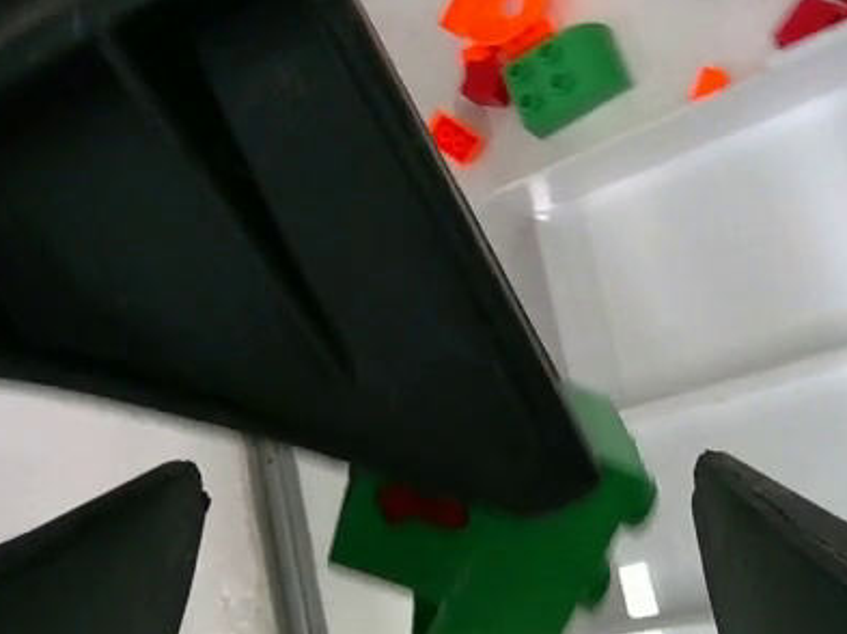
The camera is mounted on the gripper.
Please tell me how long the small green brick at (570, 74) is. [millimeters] 49 millimeters.
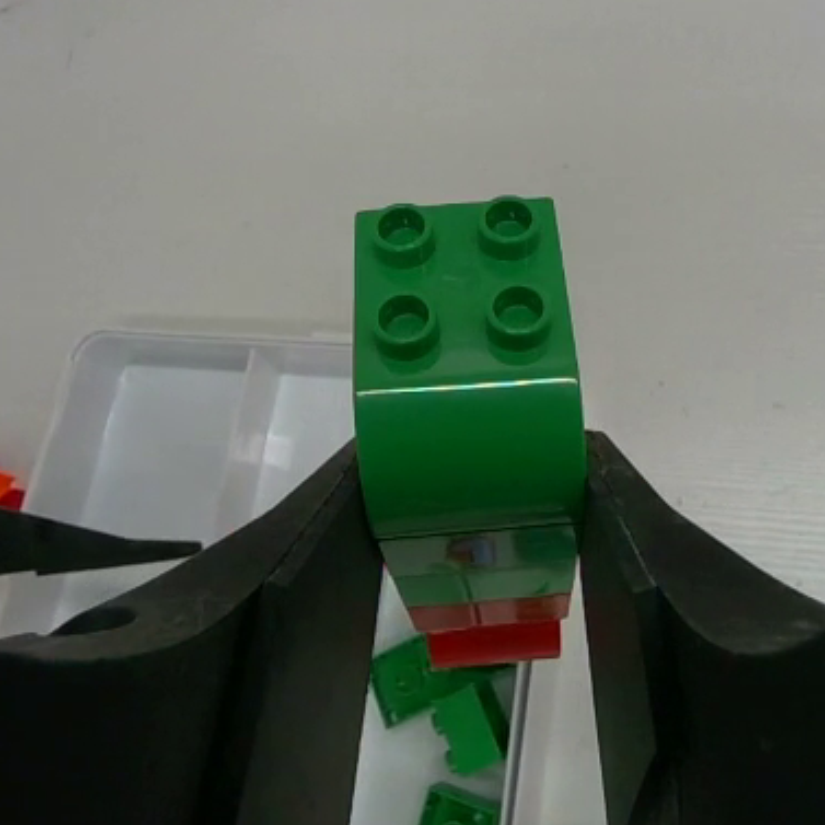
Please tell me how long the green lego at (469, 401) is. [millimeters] 51 millimeters.
